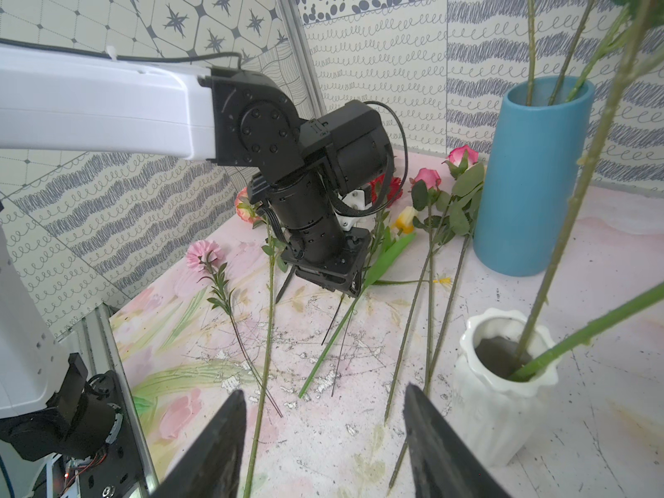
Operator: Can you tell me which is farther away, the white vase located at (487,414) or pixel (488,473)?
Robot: the white vase located at (487,414)
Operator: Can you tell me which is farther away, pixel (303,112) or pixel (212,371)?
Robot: pixel (303,112)
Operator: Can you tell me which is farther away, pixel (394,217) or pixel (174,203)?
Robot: pixel (174,203)
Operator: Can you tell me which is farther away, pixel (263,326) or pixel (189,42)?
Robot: pixel (189,42)
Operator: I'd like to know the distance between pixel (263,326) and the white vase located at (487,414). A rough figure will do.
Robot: around 0.34 m
